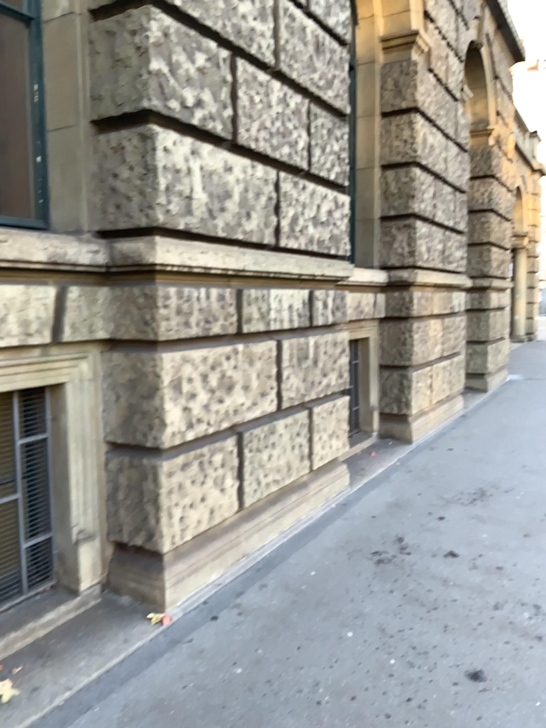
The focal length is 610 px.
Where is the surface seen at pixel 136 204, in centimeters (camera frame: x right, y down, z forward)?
(-63, -70, 283)

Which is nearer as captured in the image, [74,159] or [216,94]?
[74,159]

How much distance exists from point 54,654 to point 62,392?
3.65 feet

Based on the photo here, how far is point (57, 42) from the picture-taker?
2.89 meters

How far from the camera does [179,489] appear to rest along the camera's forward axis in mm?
3004

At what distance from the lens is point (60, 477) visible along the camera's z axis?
288 centimetres

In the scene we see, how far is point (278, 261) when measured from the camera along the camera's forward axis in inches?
146

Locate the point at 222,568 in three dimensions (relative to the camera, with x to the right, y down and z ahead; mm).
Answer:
(-270, 1149, 3291)

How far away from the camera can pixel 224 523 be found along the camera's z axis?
11.1ft

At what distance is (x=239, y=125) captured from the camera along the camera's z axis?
10.8 ft

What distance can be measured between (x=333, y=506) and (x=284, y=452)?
2.36 feet

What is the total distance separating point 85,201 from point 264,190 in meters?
1.09

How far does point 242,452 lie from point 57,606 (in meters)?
1.22

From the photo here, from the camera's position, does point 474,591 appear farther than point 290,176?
No

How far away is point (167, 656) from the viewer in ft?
8.38

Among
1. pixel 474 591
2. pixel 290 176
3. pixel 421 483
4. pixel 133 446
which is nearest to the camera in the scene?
pixel 133 446

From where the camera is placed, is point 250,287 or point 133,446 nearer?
point 133,446

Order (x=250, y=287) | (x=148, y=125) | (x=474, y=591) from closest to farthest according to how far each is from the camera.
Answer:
(x=148, y=125) → (x=474, y=591) → (x=250, y=287)

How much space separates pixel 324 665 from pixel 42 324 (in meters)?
1.86

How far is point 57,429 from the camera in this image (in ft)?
9.35

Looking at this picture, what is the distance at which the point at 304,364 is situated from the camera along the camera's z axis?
4121 millimetres

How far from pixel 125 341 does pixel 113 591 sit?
1.22 meters

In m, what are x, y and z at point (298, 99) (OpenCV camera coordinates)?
(0.17, -1.64, 3.89)
